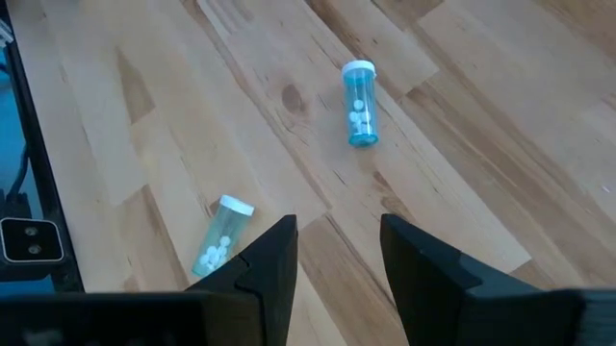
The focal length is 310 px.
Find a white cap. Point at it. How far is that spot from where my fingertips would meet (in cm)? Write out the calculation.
Where the fingertips would meet: at (344, 226), depth ≈ 10.9 cm
White cap: at (241, 207), depth ≈ 23.4 cm
Ahead = object depth - fingertip depth = 23.4 - 10.9 = 12.5 cm
Right of the fingertips ≈ -6.6 cm
Down from the fingertips ≈ 0.7 cm
Straight-line distance = √(ahead² + right² + down²) = √(12.5² + (-6.6)² + 0.7²) = 14.2 cm
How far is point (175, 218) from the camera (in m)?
0.268
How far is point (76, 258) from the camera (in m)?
0.284
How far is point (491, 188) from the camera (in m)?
0.211
